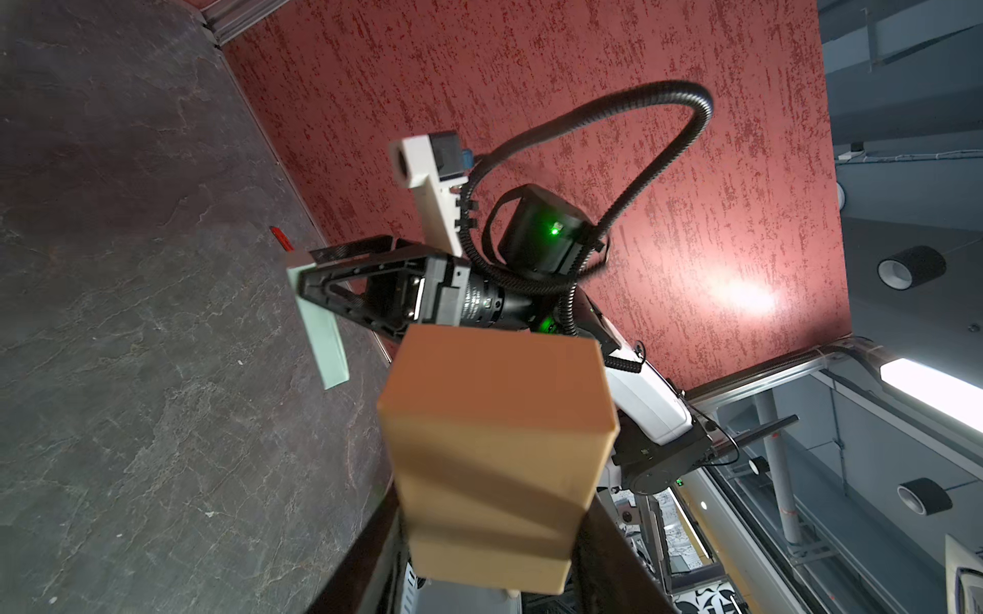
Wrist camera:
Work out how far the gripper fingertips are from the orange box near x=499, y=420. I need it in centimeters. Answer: It's 4.0cm.
